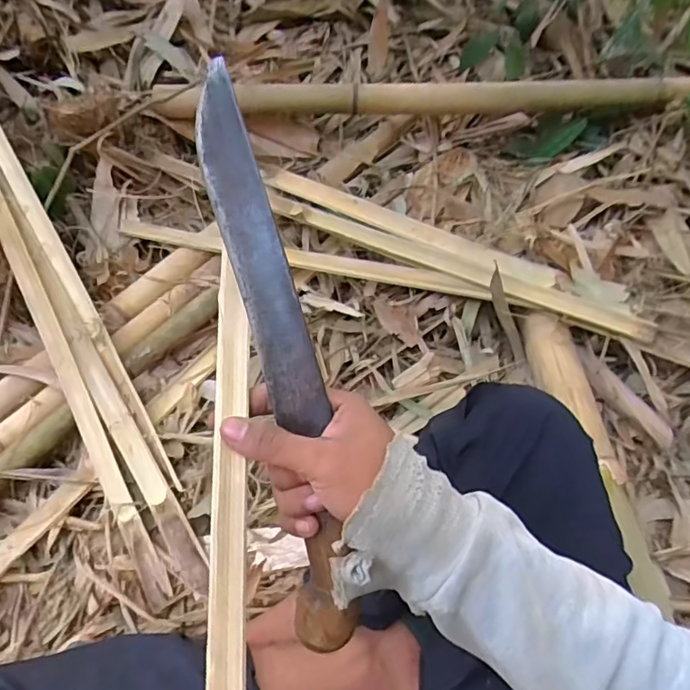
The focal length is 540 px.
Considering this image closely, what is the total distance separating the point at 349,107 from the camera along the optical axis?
38.21 inches

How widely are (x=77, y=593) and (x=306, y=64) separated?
3.347ft

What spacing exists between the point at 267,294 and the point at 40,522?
54.4 cm

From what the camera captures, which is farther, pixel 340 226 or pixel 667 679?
pixel 340 226

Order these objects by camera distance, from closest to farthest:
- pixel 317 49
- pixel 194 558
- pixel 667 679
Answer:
pixel 667 679 < pixel 194 558 < pixel 317 49

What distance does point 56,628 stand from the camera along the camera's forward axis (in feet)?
2.069

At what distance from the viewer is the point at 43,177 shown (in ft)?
2.744

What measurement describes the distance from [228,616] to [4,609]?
537 mm

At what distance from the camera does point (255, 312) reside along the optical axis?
32.8 centimetres

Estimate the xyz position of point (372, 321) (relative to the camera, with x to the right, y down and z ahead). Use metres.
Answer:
(0.041, -0.036, 0.810)

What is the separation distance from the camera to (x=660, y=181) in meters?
0.918

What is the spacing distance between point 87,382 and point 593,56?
3.489 ft

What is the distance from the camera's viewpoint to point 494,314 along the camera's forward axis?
30.85 inches

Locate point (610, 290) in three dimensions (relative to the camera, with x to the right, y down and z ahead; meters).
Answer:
(0.362, -0.074, 0.741)

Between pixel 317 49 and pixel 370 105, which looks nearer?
pixel 370 105

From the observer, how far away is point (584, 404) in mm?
655

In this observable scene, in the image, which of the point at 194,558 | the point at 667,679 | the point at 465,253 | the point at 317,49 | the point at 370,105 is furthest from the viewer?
the point at 317,49

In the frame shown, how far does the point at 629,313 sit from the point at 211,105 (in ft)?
1.965

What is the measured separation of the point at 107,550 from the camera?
2.140 feet

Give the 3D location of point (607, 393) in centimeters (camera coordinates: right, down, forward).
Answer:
(33.9, 6.2, 70.1)

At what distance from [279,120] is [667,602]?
96.0cm

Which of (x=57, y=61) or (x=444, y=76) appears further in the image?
(x=444, y=76)

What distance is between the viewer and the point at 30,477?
0.685 meters
